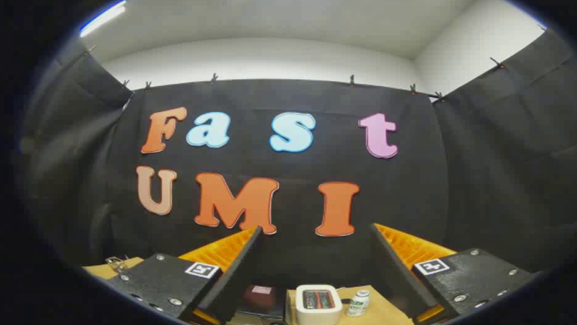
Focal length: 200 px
Q: How much distance separates the camera from the black-and-white square marker @ (432,267) (meters)?
A: 0.061 m
Q: Which one is closer to the lens, the spot at pixel (183,124) or the spot at pixel (295,211), in this image?
A: the spot at pixel (295,211)
Q: What depth does the camera see the spot at pixel (245,99) at (meters)?
A: 0.894 m
Q: Which one is closer to the lens, the spot at pixel (339,46) or the spot at pixel (299,183), in this image?
A: the spot at pixel (299,183)
Q: distance from camera to the spot at pixel (426,170) (meters)?
A: 0.804 m
Q: how far away is the spot at pixel (405,119) from the camera in this shot
Measure in meters.
A: 0.873 m
